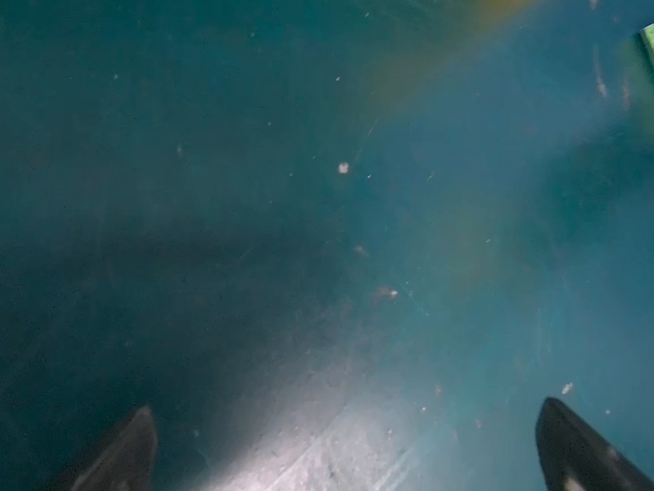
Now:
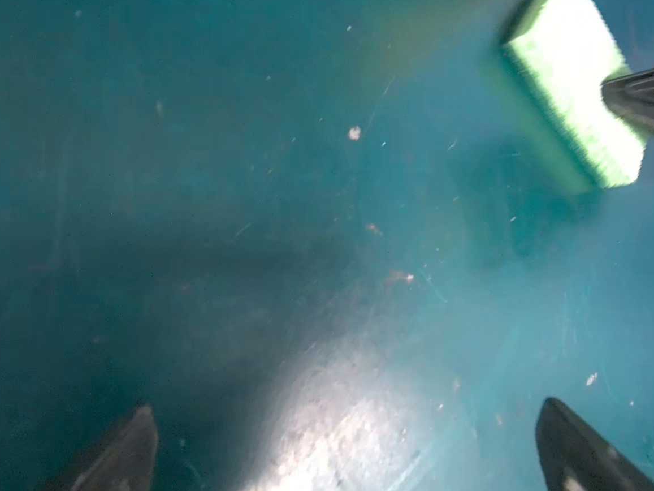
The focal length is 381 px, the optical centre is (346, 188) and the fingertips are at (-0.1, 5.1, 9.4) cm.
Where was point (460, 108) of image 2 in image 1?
[438, 144]
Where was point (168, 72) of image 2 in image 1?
[187, 121]
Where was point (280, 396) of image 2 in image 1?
[279, 396]
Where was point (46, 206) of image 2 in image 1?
[89, 232]
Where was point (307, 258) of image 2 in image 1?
[303, 275]
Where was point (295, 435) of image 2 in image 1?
[292, 431]
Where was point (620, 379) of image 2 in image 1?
[596, 388]
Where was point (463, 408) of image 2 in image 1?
[445, 411]
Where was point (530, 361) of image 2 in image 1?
[507, 370]
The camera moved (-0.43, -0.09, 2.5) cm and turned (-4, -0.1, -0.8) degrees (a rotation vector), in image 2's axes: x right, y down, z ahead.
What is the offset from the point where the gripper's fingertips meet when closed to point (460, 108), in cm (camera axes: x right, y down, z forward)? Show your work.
In image 1: (438, 144)
Lens distortion: small, but non-square pixels can throw off triangulation
Estimated depth ≈ 19.6 cm
Right of the camera ≈ 5.9 cm
Down from the camera ≈ -3.8 cm
Offset = (right, down, depth) - fingertips = (5.9, -3.8, 19.6) - (-0.1, 5.1, 9.4) = (6.0, -8.9, 10.2) cm
Would the fingertips close on that exact spot? no
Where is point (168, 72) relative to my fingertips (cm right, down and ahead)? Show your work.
In image 1: (187, 121)
Lens distortion: small
Without the rotation = (187, 121) rotated by (4, 0.1, 0.8) degrees = (187, 91)
Parallax in x = 187 - 168 = 19 px
Pixels from centre = 187 - 346 = -159 px
Depth = (focal length × move right - pixels from centre × move ahead) / parallax = (381 × (-0.43) - (-159) × 2.5) / 19 = (-163.83 - (-397.5)) / 19 = 233.67 / 19 = 12.3 cm
Right of the camera ≈ -5.8 cm
Down from the camera ≈ -3.5 cm
Offset = (right, down, depth) - fingertips = (-5.8, -3.5, 12.3) - (-0.1, 5.1, 9.4) = (-5.7, -8.6, 2.9) cm
Would the fingertips close on that exact spot? no
